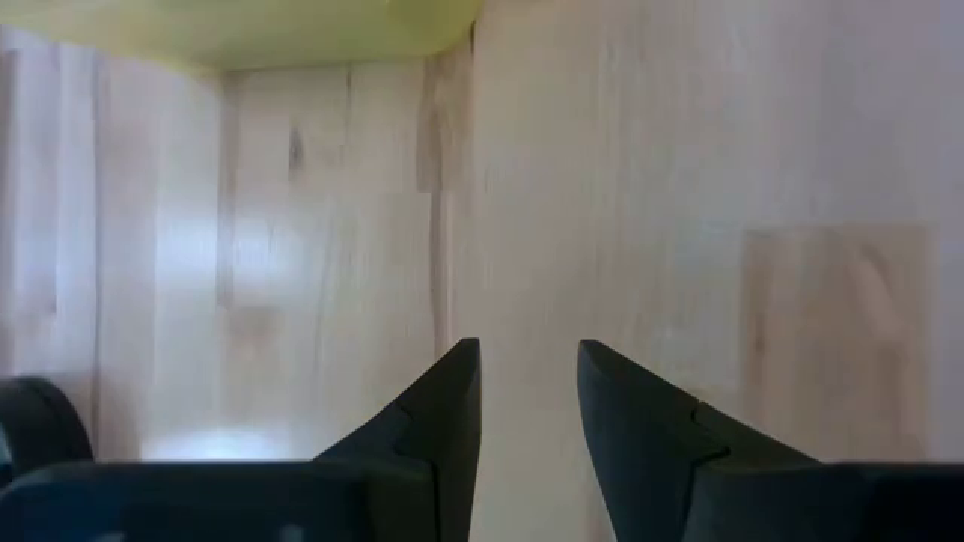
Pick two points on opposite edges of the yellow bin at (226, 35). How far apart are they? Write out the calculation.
Physical span ≈ 15.7 cm
Edge pixels: (45, 35), (463, 35)
Span in pixels = 463 - 45 = 418 px
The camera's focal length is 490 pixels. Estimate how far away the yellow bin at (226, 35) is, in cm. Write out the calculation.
Distance = focal length × physical span / span in pixels = 490 × 15.7 / 418 = 18.4 cm
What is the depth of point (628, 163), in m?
0.16
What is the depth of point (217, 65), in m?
0.21
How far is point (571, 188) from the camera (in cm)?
16.3
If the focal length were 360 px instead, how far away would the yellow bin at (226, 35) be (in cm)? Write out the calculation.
Distance = focal length × physical span / span in pixels = 360 × 15.7 / 418 = 13.5 cm
